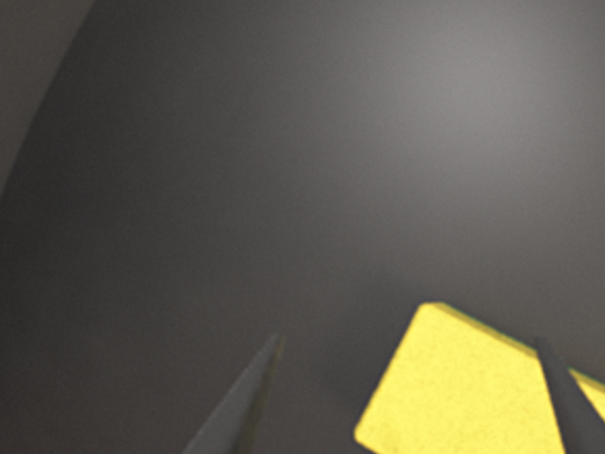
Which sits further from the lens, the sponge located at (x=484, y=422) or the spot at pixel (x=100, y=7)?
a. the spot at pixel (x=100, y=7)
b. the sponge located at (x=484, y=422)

a

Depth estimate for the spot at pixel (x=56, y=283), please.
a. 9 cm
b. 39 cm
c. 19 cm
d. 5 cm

b

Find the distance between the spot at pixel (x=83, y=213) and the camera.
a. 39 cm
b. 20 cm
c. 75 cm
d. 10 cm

a

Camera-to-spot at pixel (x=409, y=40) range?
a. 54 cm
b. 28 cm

b

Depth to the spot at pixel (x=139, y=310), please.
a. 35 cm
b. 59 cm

a

